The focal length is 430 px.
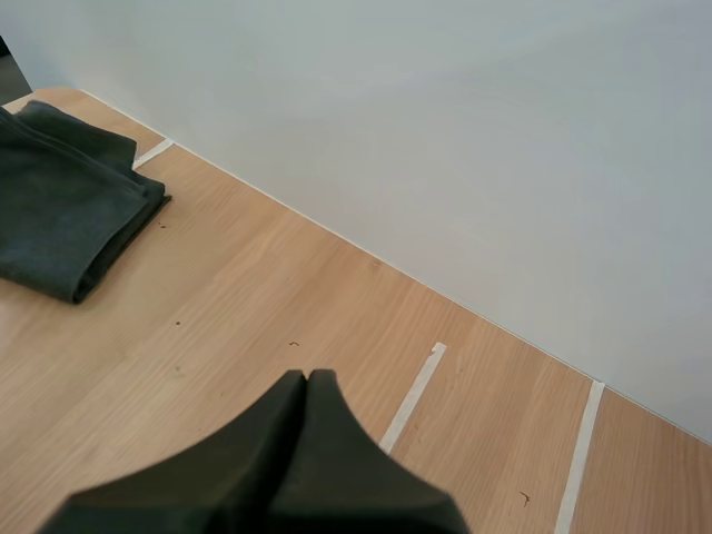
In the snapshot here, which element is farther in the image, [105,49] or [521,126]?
[105,49]

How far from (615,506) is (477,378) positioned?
0.530 ft

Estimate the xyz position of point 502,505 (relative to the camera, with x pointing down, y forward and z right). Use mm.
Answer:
(207, 376, 124)

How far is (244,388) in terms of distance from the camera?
0.406m

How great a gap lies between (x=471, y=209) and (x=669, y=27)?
0.190 metres

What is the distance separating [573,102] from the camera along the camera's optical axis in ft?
0.927

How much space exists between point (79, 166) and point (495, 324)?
0.500 meters

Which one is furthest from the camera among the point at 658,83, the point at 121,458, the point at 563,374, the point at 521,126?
the point at 563,374

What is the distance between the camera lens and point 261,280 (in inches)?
18.83

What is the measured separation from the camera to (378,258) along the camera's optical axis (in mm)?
517

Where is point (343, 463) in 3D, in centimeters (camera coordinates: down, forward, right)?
(3.0, 6.8, -0.3)

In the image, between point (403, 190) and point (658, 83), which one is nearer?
point (658, 83)

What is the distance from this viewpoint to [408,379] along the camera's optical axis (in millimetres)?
433

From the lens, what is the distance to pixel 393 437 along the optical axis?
39.8 cm

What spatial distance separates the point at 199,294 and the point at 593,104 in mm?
393

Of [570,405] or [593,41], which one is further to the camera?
[570,405]

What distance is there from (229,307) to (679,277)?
15.92 inches

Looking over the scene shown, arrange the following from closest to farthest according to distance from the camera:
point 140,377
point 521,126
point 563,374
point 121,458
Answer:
point 521,126
point 121,458
point 140,377
point 563,374

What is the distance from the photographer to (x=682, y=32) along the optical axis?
0.752 feet

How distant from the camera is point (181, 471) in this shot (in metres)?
0.060

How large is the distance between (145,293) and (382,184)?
27.1 centimetres

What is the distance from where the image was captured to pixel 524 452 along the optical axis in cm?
40.6

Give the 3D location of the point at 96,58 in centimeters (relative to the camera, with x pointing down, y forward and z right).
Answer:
(-27.5, 55.1, -34.1)
